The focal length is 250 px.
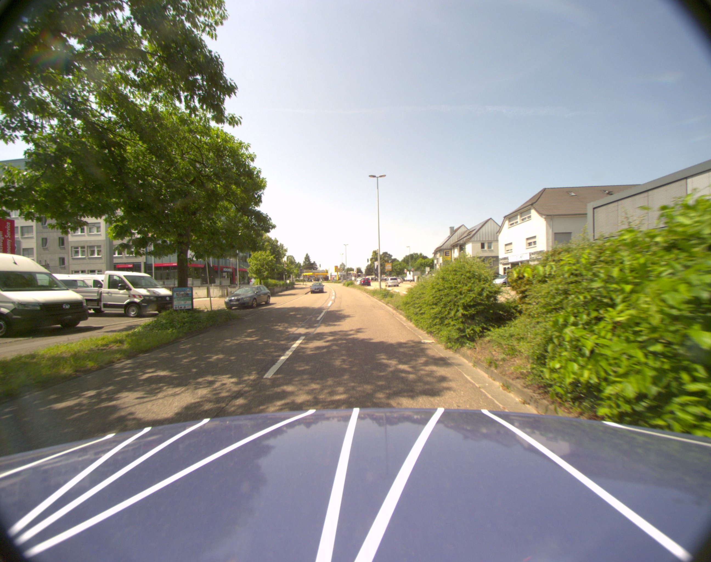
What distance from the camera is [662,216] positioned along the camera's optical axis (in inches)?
621

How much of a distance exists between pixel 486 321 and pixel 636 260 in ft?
10.7

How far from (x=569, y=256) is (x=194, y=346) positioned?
8.69m

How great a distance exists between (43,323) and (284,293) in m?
24.3

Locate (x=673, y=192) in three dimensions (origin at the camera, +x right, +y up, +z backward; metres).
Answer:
(19.31, 5.56, -15.21)

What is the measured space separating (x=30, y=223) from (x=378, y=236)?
1837cm

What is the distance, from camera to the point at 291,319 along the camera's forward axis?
11.4 metres

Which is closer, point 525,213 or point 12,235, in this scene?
point 12,235

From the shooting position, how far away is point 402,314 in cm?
943

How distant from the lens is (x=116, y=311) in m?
12.2

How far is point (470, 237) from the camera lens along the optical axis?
48062mm

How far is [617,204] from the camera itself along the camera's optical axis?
18.8 m

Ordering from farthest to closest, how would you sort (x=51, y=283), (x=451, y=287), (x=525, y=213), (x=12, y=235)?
1. (x=525, y=213)
2. (x=12, y=235)
3. (x=51, y=283)
4. (x=451, y=287)

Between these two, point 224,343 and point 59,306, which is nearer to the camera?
point 224,343

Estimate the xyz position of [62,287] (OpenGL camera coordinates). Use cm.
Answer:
(-1127, -14, -956)

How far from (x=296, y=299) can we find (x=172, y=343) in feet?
52.5

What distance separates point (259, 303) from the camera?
17.0 metres

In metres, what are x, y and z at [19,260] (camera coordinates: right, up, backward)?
(-12.43, 0.87, -9.20)

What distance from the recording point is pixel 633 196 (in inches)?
691

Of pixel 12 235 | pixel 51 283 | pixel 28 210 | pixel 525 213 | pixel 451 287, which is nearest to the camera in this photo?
pixel 451 287

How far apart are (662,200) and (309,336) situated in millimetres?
23397

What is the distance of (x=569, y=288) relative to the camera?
2.13 metres
